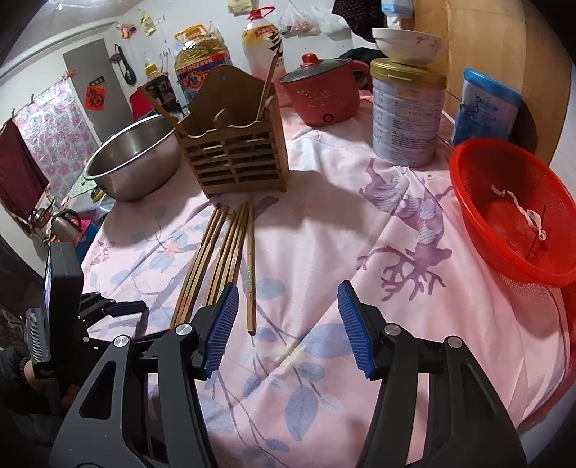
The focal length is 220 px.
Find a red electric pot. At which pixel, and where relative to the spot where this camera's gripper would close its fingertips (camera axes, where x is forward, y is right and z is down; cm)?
[324,94], offset (24.9, 7.0, -30.8)

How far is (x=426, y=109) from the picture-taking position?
0.249 metres

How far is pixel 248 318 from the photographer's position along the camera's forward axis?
219 mm

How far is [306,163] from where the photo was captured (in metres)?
0.373

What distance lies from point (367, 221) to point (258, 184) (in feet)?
0.551

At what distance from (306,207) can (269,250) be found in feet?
0.270

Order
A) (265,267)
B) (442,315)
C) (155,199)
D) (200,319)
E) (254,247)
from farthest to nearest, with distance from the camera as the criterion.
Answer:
(155,199) > (254,247) > (265,267) > (442,315) > (200,319)

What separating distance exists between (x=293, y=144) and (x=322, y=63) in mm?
196

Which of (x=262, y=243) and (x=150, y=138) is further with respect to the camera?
(x=150, y=138)

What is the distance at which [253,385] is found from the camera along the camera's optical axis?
0.173m

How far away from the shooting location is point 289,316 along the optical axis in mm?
215

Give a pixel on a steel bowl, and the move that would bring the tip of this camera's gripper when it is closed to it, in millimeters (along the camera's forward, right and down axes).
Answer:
(133, 158), offset (181, -277, -164)

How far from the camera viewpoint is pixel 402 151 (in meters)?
0.319

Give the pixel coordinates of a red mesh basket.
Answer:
[515,216]

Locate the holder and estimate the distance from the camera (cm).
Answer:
[234,155], 29.2 cm

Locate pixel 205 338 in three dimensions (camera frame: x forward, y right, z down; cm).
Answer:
(7.7, -3.3, 4.3)

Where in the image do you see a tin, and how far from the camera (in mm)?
(407, 112), 264 mm

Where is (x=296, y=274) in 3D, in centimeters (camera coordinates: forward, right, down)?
(24.6, 0.8, 4.9)

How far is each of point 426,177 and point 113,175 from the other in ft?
1.798

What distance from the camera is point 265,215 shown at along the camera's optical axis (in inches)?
12.27

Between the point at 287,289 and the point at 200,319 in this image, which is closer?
the point at 200,319

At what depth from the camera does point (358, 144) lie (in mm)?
392
